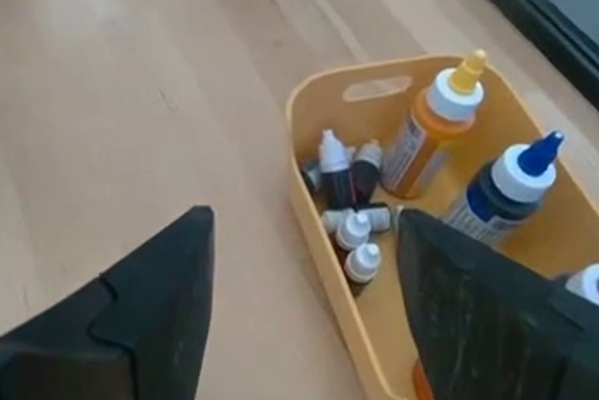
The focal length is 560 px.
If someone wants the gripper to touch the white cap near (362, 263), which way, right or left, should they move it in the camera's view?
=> right
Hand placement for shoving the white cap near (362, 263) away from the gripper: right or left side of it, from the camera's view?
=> left
